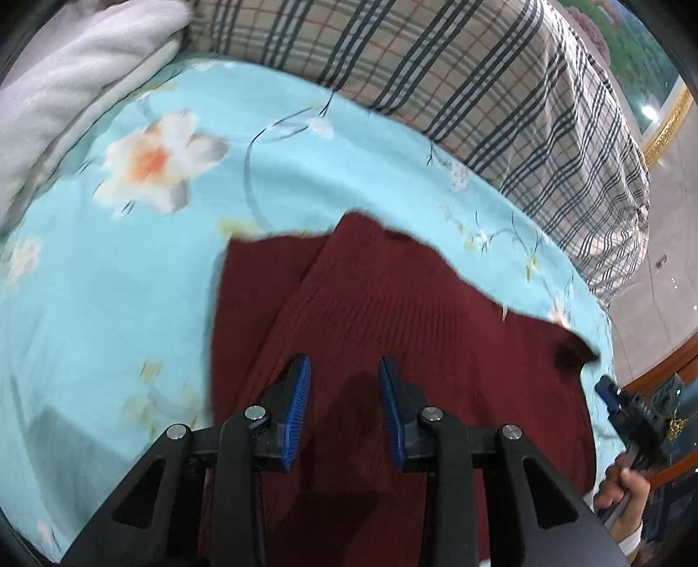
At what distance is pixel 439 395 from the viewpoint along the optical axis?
141 millimetres

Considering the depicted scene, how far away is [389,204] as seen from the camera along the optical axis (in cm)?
25.3

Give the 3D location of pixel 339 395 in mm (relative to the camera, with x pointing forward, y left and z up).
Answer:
(125, 2, -51)

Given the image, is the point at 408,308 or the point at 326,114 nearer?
the point at 408,308

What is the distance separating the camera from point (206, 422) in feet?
0.342

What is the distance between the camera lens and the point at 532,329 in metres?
0.261

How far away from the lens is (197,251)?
14.4cm

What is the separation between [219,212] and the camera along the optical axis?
162 millimetres

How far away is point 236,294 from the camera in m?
0.140

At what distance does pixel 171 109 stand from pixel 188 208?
0.409ft

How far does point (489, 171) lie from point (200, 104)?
1.269ft

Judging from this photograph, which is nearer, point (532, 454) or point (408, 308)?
point (532, 454)

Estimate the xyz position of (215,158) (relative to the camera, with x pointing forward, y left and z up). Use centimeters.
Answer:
(17.1, 9.9, 10.3)

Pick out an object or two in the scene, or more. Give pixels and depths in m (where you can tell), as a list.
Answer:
- plaid quilt [480, 87]: 0.241 m
- maroon ribbed garment [415, 314]: 0.162 m
- pale floor [663, 284]
- light-blue floral bed sheet [130, 284]: 0.113 m

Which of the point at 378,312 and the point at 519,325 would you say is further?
the point at 519,325

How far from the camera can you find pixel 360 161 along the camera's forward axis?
25.3 centimetres

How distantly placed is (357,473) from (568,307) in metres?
0.487

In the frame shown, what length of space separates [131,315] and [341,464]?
0.425ft
